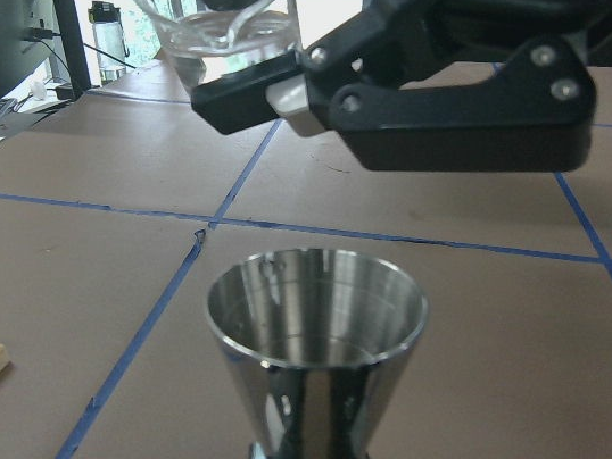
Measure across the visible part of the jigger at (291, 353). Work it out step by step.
True size ≈ 6.4 cm
Edges: (223, 353), (410, 353)
Size in pixels = 410 - 223 = 187 px
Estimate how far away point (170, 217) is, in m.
0.604
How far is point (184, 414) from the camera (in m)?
0.362
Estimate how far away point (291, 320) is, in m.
0.229
